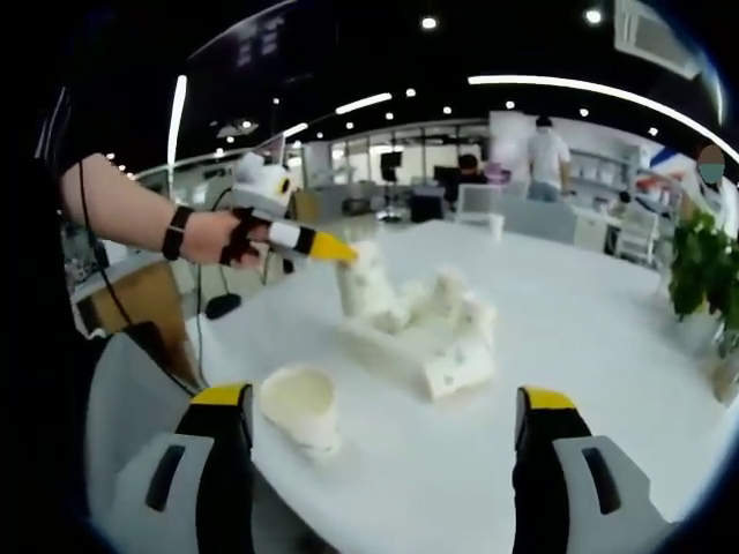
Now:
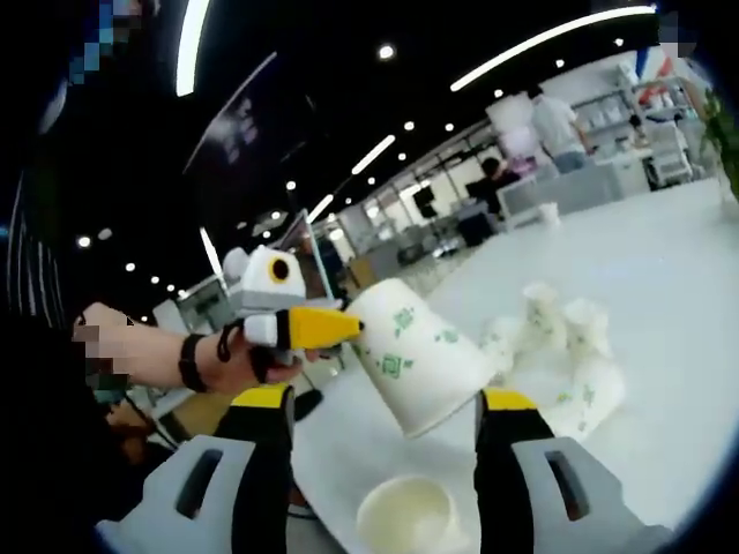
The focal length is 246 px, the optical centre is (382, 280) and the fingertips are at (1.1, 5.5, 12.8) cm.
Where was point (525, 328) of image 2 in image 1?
[429, 296]
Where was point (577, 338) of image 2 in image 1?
[467, 317]
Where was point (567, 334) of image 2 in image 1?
[460, 311]
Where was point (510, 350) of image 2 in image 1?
[410, 306]
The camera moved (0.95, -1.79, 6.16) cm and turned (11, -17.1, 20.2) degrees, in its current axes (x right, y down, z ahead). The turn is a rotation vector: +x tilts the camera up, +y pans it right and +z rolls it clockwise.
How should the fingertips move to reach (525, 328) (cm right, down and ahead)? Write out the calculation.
In image 1: (429, 296)
Lens distortion: too large to triangulate
Depth ≈ 29.2 cm
Right of the camera ≈ 19.6 cm
Down from the camera ≈ 6.5 cm
Offset = (right, down, depth) − fingertips = (19.6, 6.5, 29.2) − (1.1, 5.5, 12.8) = (18.5, 1.0, 16.4) cm
If I closed now, would that point be between the fingertips? no
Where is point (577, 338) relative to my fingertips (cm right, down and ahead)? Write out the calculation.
In image 1: (467, 317)
Lens distortion: too large to triangulate
Depth ≈ 20.5 cm
Right of the camera ≈ 21.8 cm
Down from the camera ≈ 6.5 cm
Offset = (right, down, depth) − fingertips = (21.8, 6.5, 20.5) − (1.1, 5.5, 12.8) = (20.7, 1.0, 7.7) cm
If I closed now, would that point be between the fingertips? no
